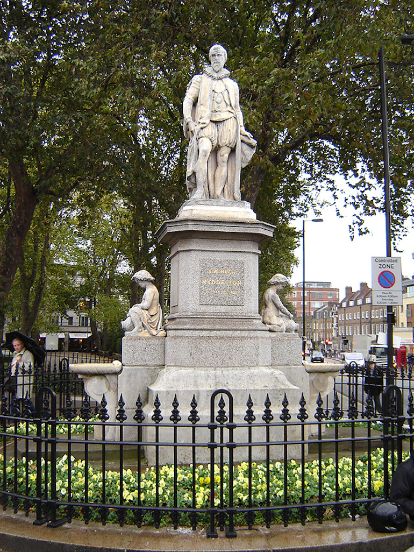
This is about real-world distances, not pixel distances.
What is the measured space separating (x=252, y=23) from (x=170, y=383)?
13.9 metres

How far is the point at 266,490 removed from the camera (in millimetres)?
4961

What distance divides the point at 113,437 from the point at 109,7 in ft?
42.9

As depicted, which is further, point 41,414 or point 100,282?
point 100,282

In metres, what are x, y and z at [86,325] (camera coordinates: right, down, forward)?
(-16.28, 6.71, 72.88)

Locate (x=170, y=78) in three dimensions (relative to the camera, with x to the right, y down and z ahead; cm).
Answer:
(-110, -587, 1608)

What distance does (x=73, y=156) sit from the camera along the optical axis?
1653 cm

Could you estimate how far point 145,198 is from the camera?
18.2 metres

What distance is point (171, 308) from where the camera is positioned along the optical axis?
8.95 m

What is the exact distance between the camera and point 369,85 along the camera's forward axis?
17.8 metres

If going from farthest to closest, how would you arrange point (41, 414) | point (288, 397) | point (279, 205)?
point (279, 205)
point (288, 397)
point (41, 414)

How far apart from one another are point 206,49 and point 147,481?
49.3 feet

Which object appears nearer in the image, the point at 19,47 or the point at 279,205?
the point at 19,47

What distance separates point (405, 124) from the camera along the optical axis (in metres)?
16.8

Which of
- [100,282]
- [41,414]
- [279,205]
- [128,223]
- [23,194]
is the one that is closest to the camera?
[41,414]

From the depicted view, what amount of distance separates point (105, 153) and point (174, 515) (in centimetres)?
1387

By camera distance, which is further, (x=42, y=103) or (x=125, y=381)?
(x=42, y=103)

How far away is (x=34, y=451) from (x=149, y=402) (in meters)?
1.65

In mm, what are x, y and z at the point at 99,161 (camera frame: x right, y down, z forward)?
(-3411, -3632, 17094)

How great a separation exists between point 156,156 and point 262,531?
1825 cm

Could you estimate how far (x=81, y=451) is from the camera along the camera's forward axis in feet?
23.9

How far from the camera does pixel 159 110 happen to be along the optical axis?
1499 cm

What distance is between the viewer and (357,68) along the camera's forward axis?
56.3 ft
